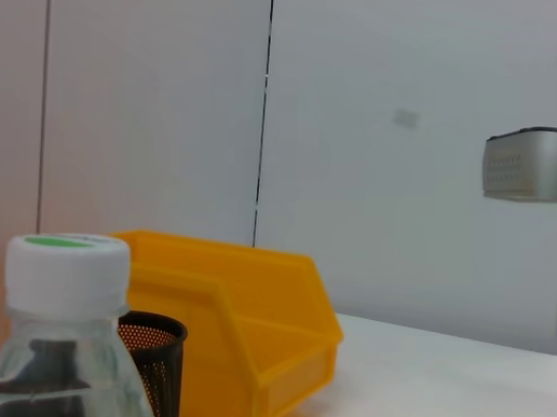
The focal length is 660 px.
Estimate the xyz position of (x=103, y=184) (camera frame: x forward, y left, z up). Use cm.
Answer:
(61.2, 16.2, 2.2)

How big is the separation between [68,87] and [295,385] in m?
0.309

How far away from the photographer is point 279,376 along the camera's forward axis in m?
0.438

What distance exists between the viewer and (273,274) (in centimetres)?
53.9

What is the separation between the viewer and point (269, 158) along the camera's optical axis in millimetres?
891

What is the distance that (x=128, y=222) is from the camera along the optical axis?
65.2 centimetres

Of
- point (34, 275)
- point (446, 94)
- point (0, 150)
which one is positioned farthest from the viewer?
point (446, 94)

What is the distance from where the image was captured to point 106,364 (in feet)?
0.593

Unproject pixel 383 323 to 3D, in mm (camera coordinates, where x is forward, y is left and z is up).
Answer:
(815, -130, -143)

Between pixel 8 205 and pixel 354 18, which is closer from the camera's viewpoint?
pixel 8 205

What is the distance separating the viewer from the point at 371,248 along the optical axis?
853 mm

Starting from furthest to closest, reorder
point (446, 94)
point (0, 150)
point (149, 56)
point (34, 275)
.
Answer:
point (446, 94), point (149, 56), point (0, 150), point (34, 275)

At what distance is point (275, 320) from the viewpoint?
54.1 centimetres

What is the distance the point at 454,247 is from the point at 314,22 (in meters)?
0.343

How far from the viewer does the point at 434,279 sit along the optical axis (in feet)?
2.725

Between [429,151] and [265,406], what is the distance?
1.591ft

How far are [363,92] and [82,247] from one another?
70.8 centimetres

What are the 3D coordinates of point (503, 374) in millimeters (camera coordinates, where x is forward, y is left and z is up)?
(658, -224, -166)

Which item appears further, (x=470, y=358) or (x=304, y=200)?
(x=304, y=200)

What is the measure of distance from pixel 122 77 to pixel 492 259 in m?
0.486

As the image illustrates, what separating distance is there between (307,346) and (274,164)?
40.0 centimetres

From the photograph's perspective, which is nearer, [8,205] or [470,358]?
[8,205]

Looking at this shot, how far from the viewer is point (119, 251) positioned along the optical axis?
17.9 centimetres
